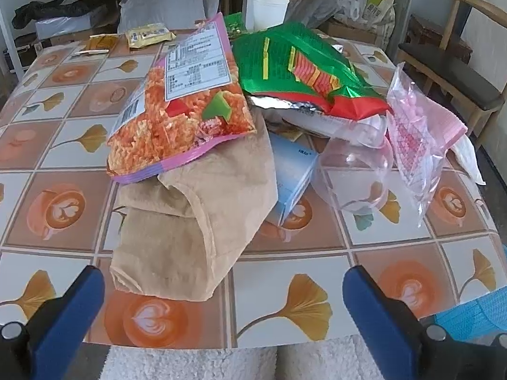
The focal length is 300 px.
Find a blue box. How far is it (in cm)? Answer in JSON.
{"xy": [292, 174], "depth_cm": 23.1}
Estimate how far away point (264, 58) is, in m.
0.223
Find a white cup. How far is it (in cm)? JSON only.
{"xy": [269, 9], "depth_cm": 48.0}
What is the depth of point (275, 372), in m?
0.218
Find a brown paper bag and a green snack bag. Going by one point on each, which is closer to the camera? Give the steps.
Brown paper bag: pixel (202, 222), depth ≈ 18.9 cm
Green snack bag: pixel (297, 69), depth ≈ 23.3 cm
Compare the depths: 18.9 < 23.3
Closer to the camera: brown paper bag
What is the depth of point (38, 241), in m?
0.218
